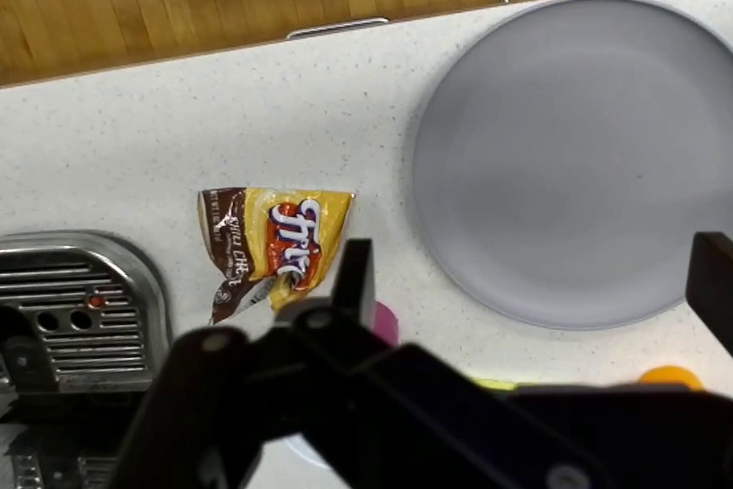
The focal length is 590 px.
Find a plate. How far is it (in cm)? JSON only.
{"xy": [593, 148], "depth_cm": 44.2}
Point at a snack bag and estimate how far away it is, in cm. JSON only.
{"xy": [272, 228], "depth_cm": 47.1}
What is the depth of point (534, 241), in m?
0.47
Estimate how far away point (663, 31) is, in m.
0.41
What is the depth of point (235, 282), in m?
0.47
